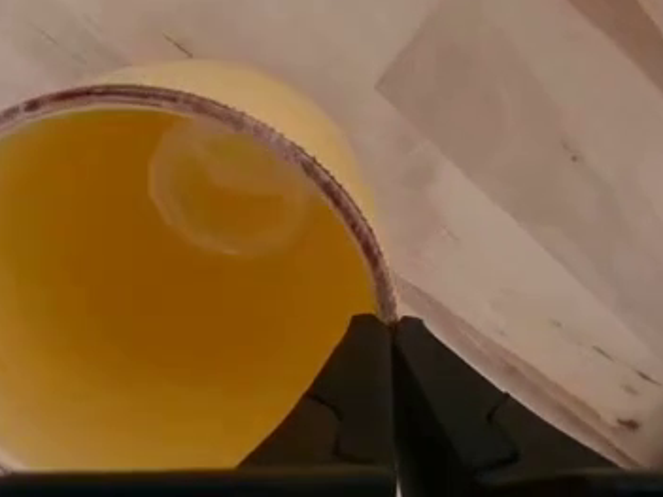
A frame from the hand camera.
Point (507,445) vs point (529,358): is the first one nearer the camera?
Yes.
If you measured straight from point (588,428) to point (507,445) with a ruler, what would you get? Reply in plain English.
Looks like 25.3 cm.
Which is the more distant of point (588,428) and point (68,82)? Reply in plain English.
Point (588,428) is the farther one.
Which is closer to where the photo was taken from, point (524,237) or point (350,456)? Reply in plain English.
Point (350,456) is the nearer one.
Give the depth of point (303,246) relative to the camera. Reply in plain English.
It's roughly 17.7 cm from the lens.
